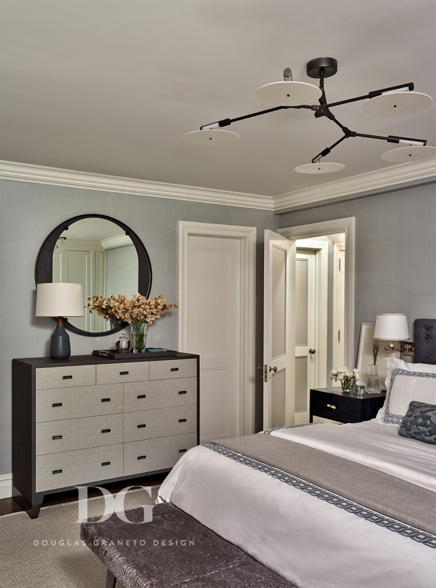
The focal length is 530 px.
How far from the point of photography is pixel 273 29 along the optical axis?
2029mm

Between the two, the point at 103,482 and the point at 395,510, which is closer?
the point at 395,510

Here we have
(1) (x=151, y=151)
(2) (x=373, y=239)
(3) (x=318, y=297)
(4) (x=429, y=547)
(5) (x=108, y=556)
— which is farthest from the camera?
(3) (x=318, y=297)

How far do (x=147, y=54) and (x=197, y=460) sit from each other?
2004mm

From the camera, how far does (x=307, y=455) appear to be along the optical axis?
8.90 ft

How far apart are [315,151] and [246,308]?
1.99 meters

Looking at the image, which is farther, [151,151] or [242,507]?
[151,151]

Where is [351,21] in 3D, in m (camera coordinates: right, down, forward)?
(0.50, -1.01, 1.98)

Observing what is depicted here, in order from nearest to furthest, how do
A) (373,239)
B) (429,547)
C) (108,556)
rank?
(429,547) < (108,556) < (373,239)

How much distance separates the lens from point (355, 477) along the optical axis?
2.38m

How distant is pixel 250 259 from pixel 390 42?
3.25 meters

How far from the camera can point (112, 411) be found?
13.2ft

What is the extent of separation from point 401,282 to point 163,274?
203 centimetres

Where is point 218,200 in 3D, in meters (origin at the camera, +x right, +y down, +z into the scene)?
(0.01, -0.89, 5.05)

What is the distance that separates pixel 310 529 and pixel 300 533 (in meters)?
0.05

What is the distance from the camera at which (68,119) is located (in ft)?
9.98

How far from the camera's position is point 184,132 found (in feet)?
10.7

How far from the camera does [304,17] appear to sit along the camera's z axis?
1.95m

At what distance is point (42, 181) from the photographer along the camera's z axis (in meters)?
4.20

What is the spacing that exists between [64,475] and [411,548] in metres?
2.66

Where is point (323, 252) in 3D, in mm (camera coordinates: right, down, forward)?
(1232, -481, 6227)

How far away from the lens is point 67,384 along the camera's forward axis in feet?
12.5
